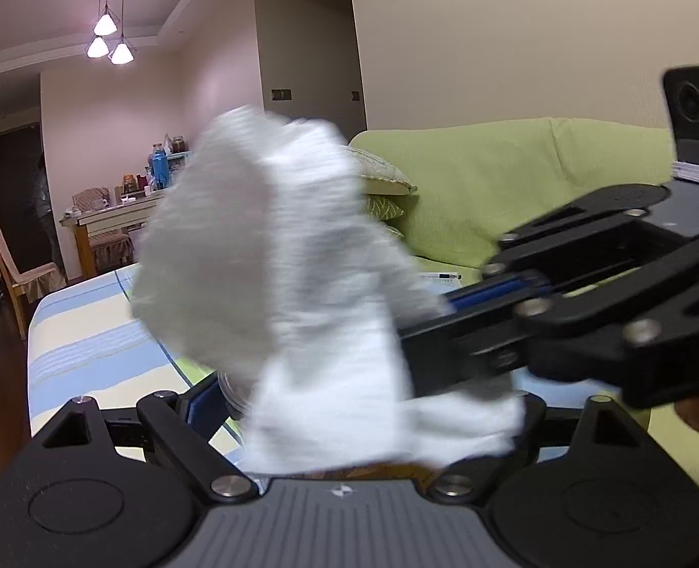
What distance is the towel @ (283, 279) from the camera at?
10.0 centimetres or so.
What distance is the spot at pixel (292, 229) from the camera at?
9.9 centimetres or so.
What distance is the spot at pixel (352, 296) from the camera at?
10.4 centimetres or so.
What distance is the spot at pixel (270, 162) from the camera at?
10.1 centimetres or so.
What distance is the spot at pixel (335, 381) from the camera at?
9.6 centimetres or so.
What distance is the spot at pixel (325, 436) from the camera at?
8.9 centimetres or so.
